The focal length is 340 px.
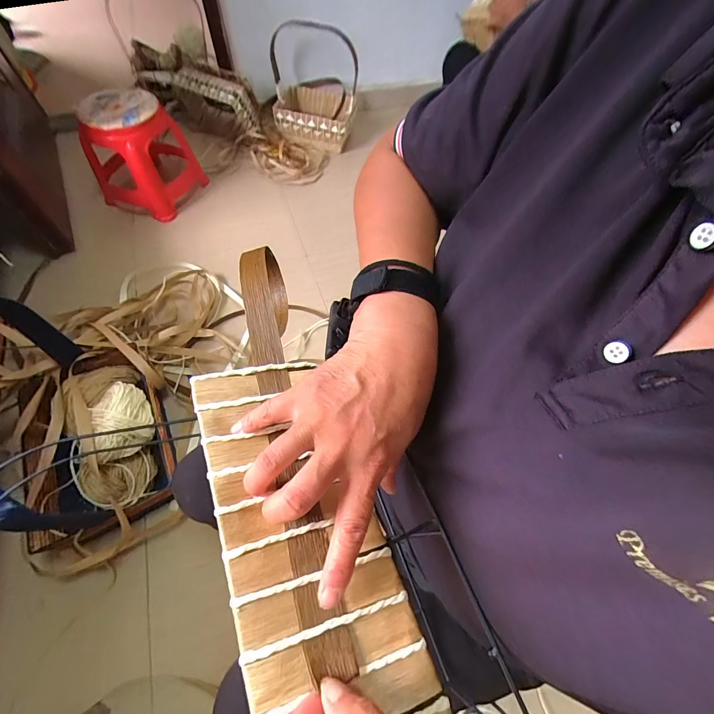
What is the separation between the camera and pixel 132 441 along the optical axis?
729mm

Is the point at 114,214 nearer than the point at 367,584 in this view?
No

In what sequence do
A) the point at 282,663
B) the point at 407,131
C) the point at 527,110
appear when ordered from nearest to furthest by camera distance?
the point at 282,663 → the point at 527,110 → the point at 407,131

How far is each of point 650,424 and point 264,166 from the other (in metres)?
1.545

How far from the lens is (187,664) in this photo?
704mm

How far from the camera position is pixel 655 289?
6.43 inches

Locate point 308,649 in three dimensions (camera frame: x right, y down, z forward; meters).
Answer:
(-0.028, 0.169, 0.197)

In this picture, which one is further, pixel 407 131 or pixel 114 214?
pixel 114 214

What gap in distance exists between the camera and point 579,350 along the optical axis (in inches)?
7.39

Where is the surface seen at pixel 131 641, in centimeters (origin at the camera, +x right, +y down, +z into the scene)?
(-46.8, 59.0, 70.8)

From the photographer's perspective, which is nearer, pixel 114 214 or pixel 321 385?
pixel 321 385

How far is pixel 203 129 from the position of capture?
4.828 ft

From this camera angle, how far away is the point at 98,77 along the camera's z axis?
194.0cm

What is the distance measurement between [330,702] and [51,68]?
2.948 m

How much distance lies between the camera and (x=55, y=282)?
121.5 centimetres

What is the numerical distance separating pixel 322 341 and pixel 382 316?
0.834 m

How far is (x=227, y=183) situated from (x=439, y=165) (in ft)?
4.398

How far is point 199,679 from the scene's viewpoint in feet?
2.259

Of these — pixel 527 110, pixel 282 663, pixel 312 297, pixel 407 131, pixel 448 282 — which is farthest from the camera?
pixel 312 297

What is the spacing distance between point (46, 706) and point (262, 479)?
857 mm

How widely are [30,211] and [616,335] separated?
58.75 inches

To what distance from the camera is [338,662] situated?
7.75 inches

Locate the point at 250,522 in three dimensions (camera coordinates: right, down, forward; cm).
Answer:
(-7.1, 11.1, 22.9)
